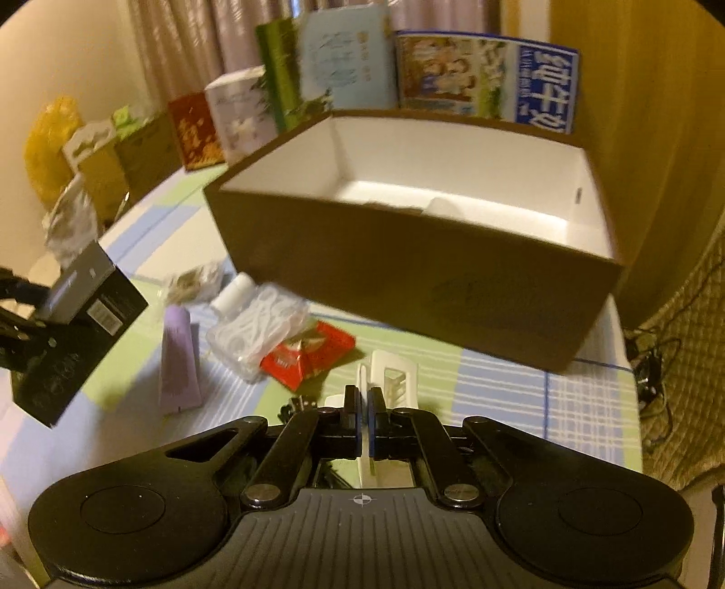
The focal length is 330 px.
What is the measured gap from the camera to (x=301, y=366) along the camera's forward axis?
0.810ft

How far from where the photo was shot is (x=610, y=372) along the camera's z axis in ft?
0.777

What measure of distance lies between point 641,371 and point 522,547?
0.685m

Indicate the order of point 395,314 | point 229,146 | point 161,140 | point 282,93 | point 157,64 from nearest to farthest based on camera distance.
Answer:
1. point 395,314
2. point 282,93
3. point 229,146
4. point 161,140
5. point 157,64

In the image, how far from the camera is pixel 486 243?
0.629ft

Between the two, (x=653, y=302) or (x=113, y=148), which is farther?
(x=113, y=148)

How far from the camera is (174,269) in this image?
398 mm

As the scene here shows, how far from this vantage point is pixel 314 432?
3.40 inches

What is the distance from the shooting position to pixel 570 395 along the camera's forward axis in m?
0.231

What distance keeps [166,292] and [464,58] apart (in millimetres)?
514

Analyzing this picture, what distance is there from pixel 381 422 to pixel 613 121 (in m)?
0.671

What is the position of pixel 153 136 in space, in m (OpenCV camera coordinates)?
(-0.854, -0.723, 1.054)

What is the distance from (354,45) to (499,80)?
0.720 feet

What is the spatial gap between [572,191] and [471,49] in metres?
0.254

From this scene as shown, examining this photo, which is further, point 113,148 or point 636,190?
point 113,148

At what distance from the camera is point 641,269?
60.6 cm

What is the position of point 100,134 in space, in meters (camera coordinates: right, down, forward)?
(-1.245, -0.853, 1.080)

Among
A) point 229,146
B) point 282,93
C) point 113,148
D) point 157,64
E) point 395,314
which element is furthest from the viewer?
point 157,64

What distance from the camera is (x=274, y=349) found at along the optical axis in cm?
26.7

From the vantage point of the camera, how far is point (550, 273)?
185 mm

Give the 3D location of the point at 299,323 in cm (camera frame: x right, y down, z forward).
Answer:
(-5.5, 0.9, 29.6)

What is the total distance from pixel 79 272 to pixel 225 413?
0.162 meters

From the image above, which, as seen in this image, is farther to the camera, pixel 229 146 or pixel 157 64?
pixel 157 64
